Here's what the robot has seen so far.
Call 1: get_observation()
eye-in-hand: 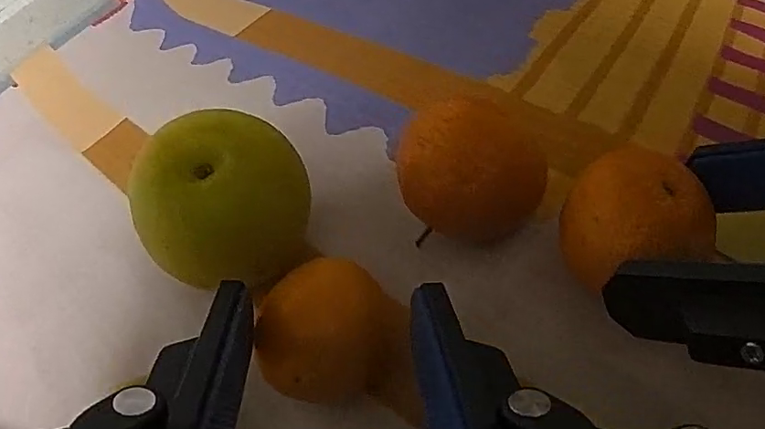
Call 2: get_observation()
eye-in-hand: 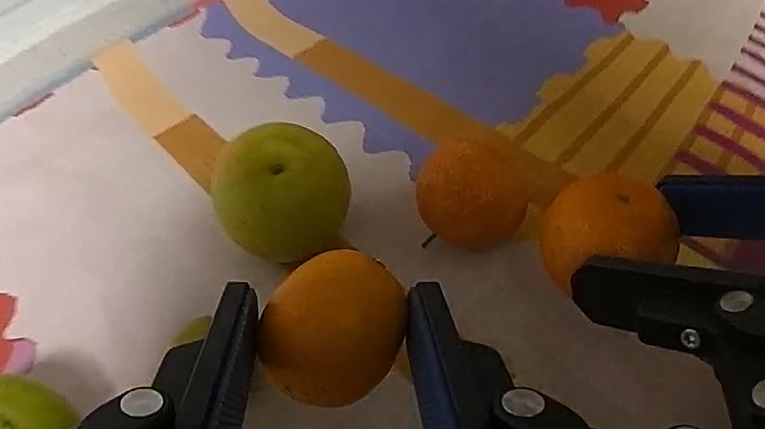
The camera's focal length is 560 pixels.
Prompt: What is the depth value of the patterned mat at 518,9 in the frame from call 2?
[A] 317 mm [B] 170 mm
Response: A

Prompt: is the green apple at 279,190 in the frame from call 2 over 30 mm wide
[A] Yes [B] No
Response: A

